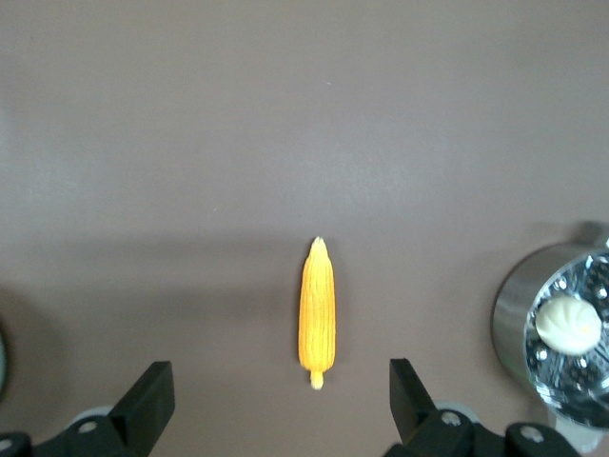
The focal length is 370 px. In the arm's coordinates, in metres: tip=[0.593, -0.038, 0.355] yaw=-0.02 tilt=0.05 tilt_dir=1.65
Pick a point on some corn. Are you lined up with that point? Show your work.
Corn: pixel (318, 318)
Where the gripper would land: (298, 256)
Error right in the image ~ 0.026 m
Error up in the image ~ -0.078 m
Image right, in the arm's axes = (cos(yaw), sin(yaw)) = (cos(-0.02), sin(-0.02)) = (1.000, -0.020)
Image up, in the arm's axes = (-sin(yaw), cos(yaw)) = (0.020, 1.000)
Move = error right * image right + error up * image up = 0.026 * (1.000, -0.020) + (-0.078) * (0.020, 1.000) = (0.024, -0.079) m
Target = tip + move = (0.593, -0.038) + (0.024, -0.079) = (0.617, -0.117) m
Length of the move = sqrt(0.024**2 + (-0.079)**2) = 0.083 m
Lined up (within 0.02 m)? 0.083 >= 0.02, so no
